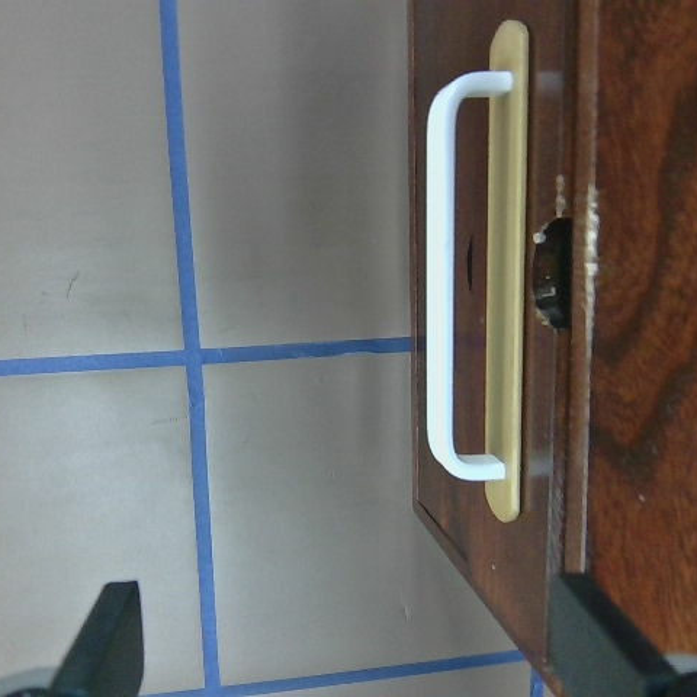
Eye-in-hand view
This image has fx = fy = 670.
Prompt: is the handle near column 504, row 83 more right than the gripper fingers
Answer yes or no.
Response: yes

Prompt: Does the TCP fall short of the handle near column 504, row 83 after 0.2 m along its heading? Answer yes or no.
Response: no

Prompt: How far do you have to raise or lower the gripper, in its own frame, to point straight at the handle near column 504, row 83? Give it in m. A rough figure will do.
Response: 0.15 m up

